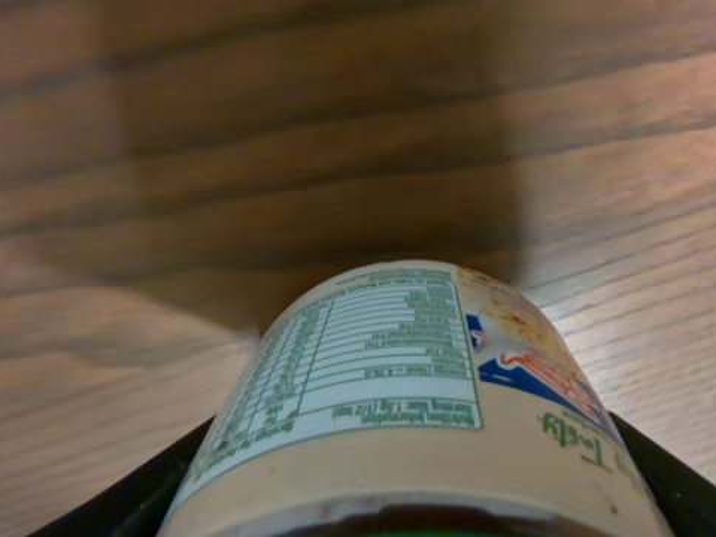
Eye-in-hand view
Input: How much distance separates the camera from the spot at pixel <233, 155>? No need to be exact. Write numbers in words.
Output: ten centimetres
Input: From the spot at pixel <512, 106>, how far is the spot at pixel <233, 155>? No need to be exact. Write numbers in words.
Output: six centimetres
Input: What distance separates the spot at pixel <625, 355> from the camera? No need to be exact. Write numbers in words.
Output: twelve centimetres
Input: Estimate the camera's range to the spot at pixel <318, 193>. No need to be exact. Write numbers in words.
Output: ten centimetres
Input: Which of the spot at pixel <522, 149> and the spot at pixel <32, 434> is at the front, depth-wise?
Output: the spot at pixel <522, 149>
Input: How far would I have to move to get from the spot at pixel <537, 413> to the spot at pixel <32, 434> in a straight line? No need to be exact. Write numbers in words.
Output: thirteen centimetres
